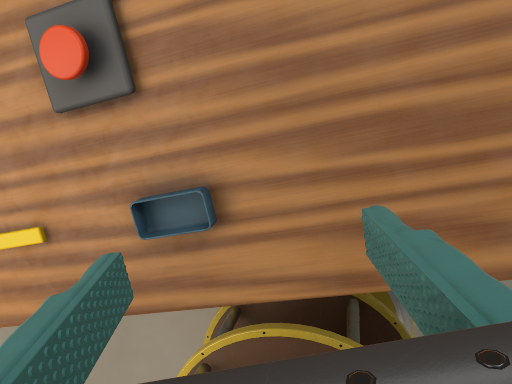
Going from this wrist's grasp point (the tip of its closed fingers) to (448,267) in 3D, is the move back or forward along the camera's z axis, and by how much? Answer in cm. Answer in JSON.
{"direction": "back", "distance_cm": 7.1}

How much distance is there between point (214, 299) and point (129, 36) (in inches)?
16.08

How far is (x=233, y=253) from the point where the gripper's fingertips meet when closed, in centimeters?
42.1

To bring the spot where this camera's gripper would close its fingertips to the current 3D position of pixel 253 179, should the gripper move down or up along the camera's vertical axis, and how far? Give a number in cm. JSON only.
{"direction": "up", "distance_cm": 4.6}

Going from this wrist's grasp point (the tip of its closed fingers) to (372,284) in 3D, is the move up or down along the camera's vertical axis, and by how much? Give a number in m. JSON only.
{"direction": "down", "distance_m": 0.102}

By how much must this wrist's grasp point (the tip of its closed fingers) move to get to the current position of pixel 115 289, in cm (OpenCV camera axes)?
(-5.5, 1.3, -1.5)

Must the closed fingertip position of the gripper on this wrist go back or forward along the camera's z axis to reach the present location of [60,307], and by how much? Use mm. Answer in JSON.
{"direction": "back", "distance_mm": 49}

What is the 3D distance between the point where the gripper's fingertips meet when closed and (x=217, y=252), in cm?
42.9

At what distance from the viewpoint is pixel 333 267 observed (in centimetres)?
56.7

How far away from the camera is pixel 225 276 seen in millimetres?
611

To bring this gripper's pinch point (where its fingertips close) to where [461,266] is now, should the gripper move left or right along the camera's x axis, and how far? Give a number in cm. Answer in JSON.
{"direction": "right", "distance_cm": 6.3}

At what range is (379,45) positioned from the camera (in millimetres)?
484

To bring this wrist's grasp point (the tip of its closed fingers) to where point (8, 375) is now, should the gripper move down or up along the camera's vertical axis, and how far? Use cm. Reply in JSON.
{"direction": "down", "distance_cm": 1.9}

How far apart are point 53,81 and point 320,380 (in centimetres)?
62.8

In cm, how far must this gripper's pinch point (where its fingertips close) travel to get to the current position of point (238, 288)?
44.4

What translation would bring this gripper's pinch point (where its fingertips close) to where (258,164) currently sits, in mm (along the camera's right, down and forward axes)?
(9, -67, 372)

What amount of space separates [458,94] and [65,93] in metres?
0.531

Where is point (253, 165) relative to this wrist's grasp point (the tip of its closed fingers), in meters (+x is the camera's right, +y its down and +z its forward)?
(0.002, -0.066, 0.374)

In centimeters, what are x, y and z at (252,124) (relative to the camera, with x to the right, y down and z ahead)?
(-0.5, -9.2, 54.4)

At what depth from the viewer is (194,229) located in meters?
0.576
